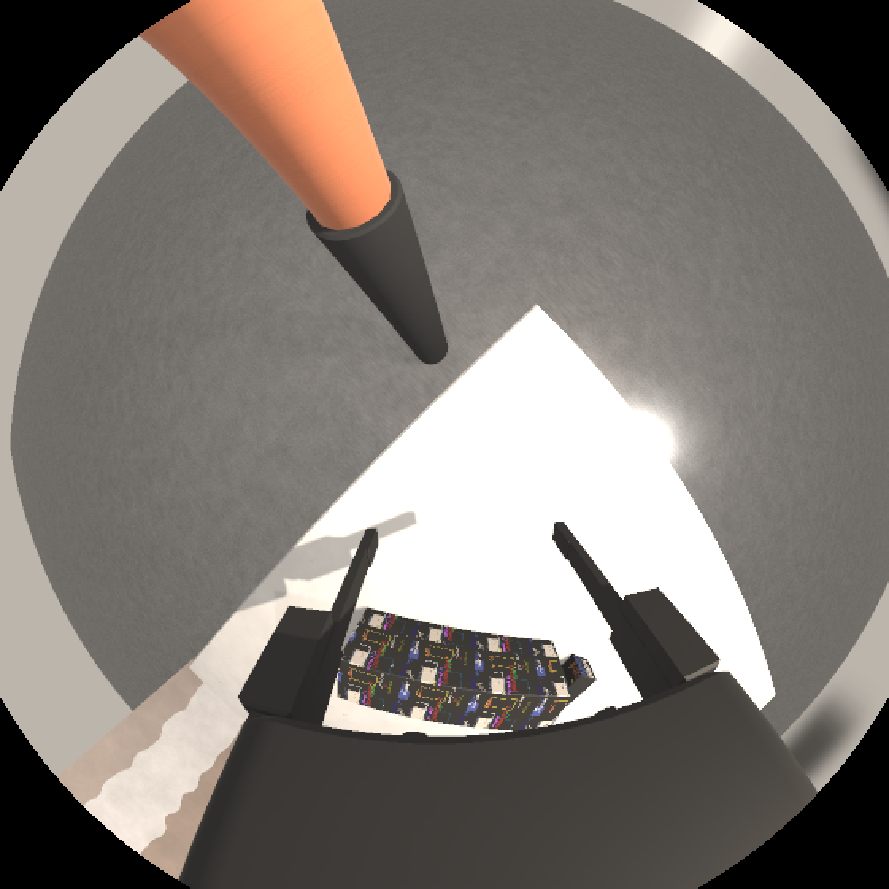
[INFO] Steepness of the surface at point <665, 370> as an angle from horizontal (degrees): 0
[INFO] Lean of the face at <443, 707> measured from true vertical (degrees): 90
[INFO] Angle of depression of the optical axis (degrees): 84
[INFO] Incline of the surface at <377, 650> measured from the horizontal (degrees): 90
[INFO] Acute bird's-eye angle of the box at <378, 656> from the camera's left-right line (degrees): 12
